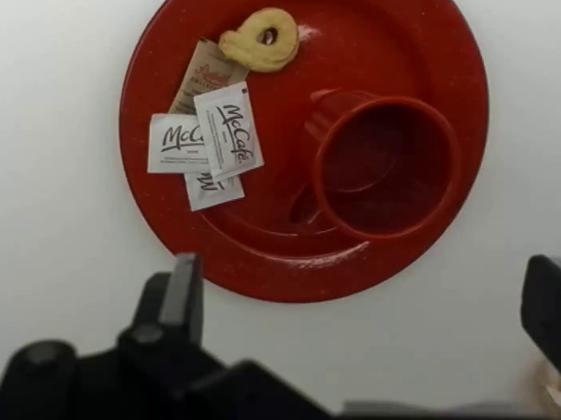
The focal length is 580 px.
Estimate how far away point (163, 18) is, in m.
0.377
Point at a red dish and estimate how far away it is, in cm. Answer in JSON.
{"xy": [389, 44], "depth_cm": 41.0}
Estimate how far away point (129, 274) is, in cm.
45.2
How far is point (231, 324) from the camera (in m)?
0.472
